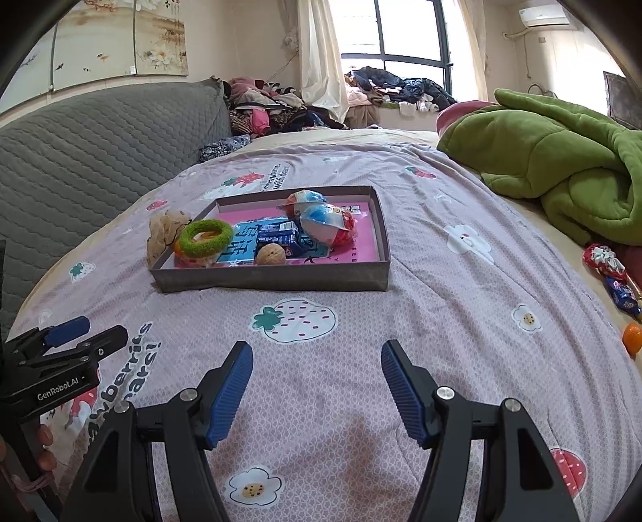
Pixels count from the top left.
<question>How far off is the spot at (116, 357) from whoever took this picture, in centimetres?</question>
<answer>19.7cm</answer>
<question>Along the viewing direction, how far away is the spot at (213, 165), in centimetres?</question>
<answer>84.9cm</answer>
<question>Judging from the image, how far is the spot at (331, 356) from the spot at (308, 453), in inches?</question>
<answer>3.1in</answer>
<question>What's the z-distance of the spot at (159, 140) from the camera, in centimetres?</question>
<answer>83.9cm</answer>
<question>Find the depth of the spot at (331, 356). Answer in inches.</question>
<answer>7.3in</answer>
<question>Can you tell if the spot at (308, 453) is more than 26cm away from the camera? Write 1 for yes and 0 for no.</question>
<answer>0</answer>
